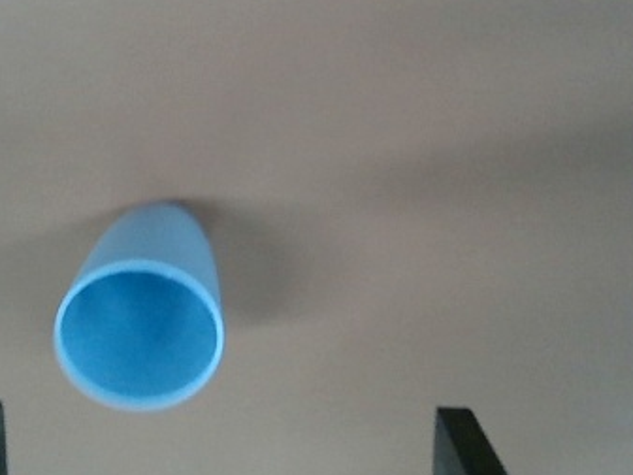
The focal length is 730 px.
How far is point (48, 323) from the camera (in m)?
0.462
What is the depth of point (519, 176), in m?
0.430
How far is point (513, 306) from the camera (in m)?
0.459
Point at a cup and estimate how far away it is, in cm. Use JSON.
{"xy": [138, 334], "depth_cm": 40.0}
